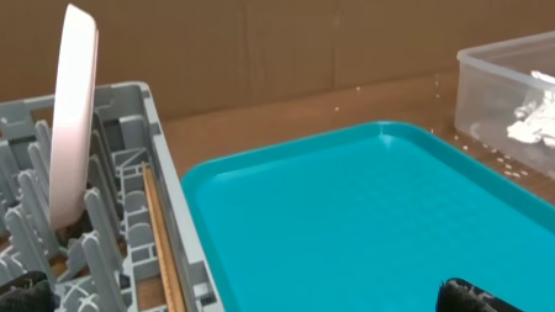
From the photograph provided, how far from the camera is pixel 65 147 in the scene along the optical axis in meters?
0.242

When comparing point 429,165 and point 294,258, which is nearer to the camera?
point 294,258

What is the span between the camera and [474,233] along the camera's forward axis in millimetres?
364

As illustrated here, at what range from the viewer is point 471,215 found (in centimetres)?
38.5

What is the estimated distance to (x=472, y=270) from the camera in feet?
1.075

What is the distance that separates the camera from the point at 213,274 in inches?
13.06

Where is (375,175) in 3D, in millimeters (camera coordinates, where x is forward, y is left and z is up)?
(448, -106, -21)

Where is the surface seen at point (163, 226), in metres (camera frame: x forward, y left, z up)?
(0.341, 0.099, -0.061)

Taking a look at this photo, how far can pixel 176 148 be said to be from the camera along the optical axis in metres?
0.525

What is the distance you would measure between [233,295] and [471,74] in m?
0.368

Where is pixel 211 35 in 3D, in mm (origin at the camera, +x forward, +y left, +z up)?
(565, 95, 173)

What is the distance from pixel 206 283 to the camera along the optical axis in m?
0.204

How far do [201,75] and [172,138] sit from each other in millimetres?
109

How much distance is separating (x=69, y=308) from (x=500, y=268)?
33.1 centimetres

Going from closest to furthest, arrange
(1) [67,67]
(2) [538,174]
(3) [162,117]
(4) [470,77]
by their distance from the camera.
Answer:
(1) [67,67] → (2) [538,174] → (4) [470,77] → (3) [162,117]

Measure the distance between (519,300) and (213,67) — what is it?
460 mm

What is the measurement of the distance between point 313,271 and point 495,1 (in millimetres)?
614

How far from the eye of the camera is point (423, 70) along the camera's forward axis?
0.725m

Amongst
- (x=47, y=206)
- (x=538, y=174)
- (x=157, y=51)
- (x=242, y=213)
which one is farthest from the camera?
(x=157, y=51)

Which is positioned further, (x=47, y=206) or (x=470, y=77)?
(x=470, y=77)

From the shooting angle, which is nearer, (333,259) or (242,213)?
(333,259)

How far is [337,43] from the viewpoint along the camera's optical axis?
640mm

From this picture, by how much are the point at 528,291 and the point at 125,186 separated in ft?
1.227
